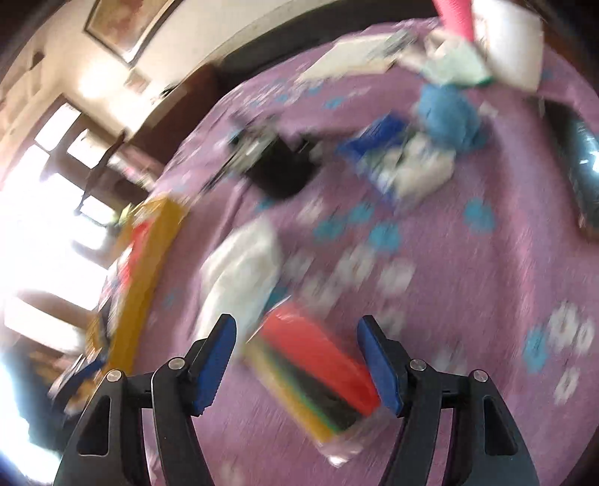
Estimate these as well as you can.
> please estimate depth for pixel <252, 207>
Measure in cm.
22.6 cm
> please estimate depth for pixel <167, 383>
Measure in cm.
5.9 cm
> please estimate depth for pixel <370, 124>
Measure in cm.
18.5 cm
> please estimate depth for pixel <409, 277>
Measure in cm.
11.9 cm
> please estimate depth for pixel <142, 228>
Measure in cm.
29.0 cm
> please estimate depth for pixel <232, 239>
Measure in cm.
17.8 cm
